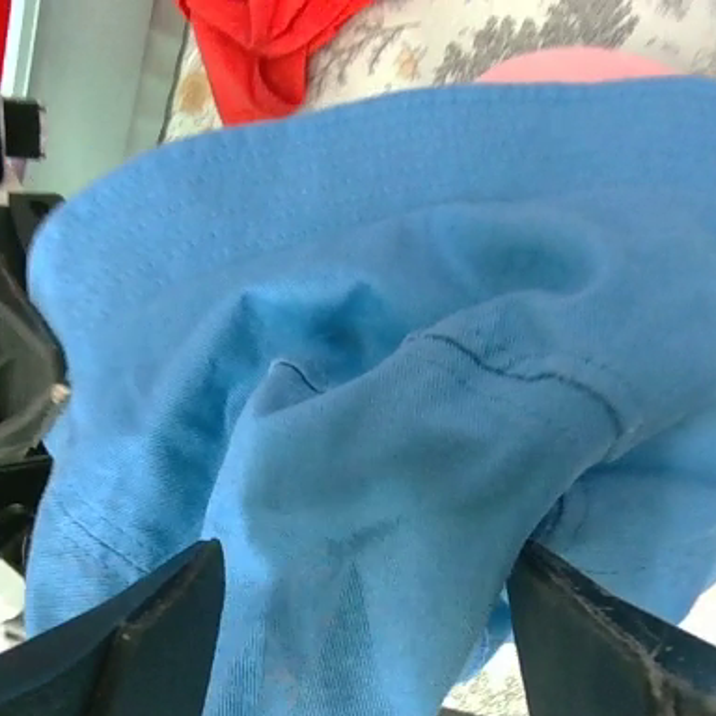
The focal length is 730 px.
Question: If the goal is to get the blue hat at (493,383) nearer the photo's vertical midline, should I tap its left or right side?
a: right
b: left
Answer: a

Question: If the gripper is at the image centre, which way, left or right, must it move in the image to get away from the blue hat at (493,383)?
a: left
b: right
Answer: a

